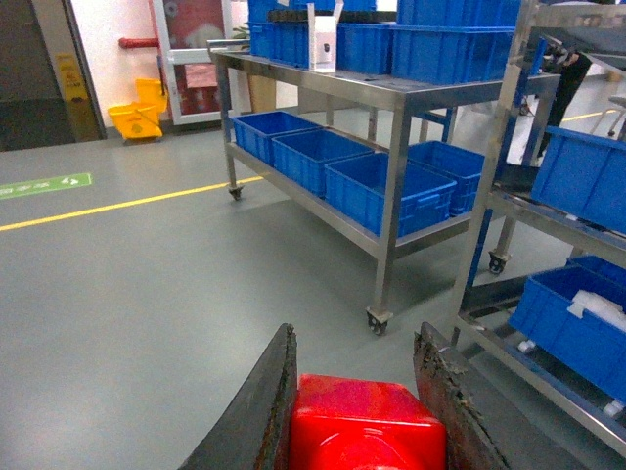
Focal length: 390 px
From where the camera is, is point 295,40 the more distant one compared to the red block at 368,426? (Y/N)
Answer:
Y
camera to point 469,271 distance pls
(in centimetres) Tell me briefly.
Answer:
The distance from the camera to point 469,271 is 113.1 cm.
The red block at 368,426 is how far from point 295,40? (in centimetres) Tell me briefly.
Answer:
The direct distance between point 295,40 and the red block at 368,426 works out to 186.2 cm.
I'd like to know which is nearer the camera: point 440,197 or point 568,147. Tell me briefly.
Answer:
Of point 440,197 and point 568,147, the camera is closer to point 568,147.
